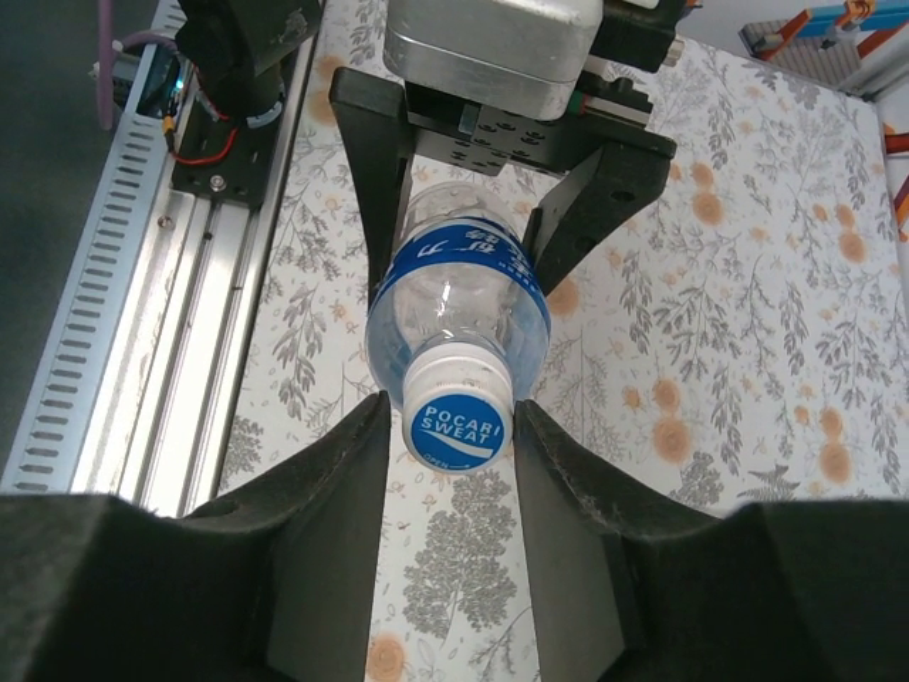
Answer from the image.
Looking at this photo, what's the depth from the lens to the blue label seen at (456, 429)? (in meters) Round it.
0.15 m
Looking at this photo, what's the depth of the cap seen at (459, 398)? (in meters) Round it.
0.14 m
